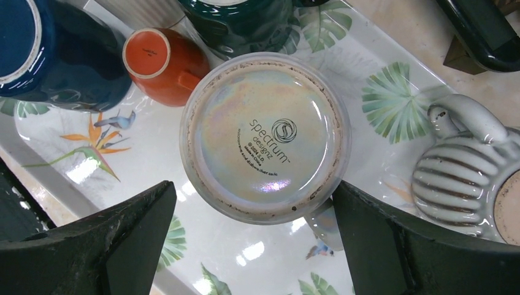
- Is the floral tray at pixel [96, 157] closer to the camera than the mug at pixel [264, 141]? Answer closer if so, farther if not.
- farther
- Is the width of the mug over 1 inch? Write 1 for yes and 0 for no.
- 1
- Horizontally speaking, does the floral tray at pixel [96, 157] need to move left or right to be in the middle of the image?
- right
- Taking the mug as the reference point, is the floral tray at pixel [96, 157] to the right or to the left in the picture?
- left
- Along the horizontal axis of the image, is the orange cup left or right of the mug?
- left
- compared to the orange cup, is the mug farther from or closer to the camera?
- closer
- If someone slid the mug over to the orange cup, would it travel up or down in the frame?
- up
